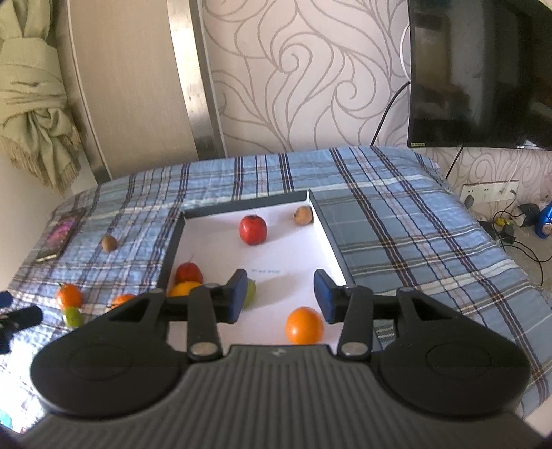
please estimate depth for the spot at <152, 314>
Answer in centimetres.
6.7 centimetres
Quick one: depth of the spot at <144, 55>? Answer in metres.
0.433 metres
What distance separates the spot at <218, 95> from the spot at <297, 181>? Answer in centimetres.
30.6 centimetres
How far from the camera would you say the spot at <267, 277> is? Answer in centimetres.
26.2 centimetres
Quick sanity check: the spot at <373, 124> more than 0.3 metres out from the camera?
yes
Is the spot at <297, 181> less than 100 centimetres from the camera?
yes
